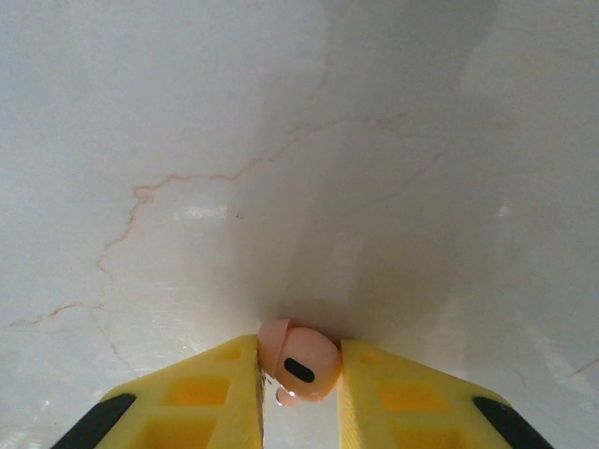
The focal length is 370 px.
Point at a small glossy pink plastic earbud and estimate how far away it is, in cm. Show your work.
Location: (296, 355)
Endpoints: (295, 328), (306, 401)
Size in the image = √((306 − 295)² + (401 − 328)²) = 74 px
Real size ≈ 1.7 cm
Distance = focal length × real size / size in the image = 370 × 1.7 / 74 = 8.5 cm
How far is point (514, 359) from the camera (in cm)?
8.2
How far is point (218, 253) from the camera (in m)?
0.081
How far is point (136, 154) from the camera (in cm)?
7.0
